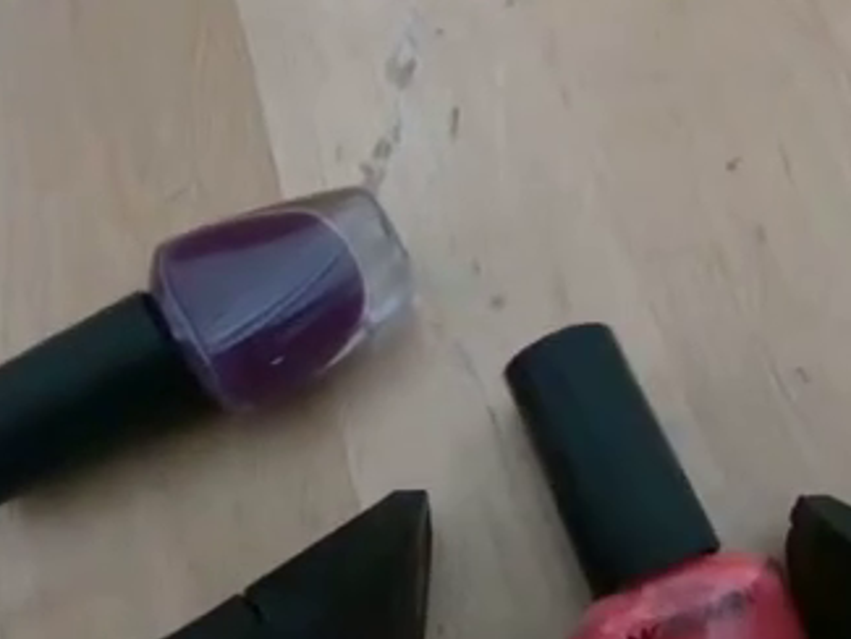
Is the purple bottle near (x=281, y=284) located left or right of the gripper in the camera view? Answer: left
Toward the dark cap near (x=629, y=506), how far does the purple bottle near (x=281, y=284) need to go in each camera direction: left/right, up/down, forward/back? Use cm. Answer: right by 3.9 / down by 2.4 / back by 0.8
